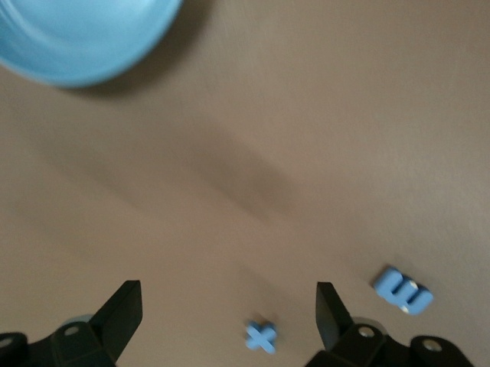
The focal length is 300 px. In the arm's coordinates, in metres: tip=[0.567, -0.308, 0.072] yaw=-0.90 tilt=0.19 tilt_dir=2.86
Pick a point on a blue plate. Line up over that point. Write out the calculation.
Blue plate: pixel (58, 42)
Spot straight below the gripper: (249, 243)
Error right in the image ≈ -0.138 m
Error up in the image ≈ 0.159 m
Image right, in the arm's axes = (cos(yaw), sin(yaw)) = (cos(-0.90), sin(-0.90)) = (0.622, -0.783)
Image up, in the arm's axes = (-sin(yaw), cos(yaw)) = (0.783, 0.622)
Move = error right × image right + error up × image up = -0.138 × (0.622, -0.783) + 0.159 × (0.783, 0.622) = (0.039, 0.207) m
Goal = tip + move = (0.567, -0.308) + (0.039, 0.207) = (0.606, -0.101) m
Length of the move = √(0.039² + 0.207²) = 0.211 m
Lined up already (within 0.02 m)? 0.211 ≥ 0.02, so no
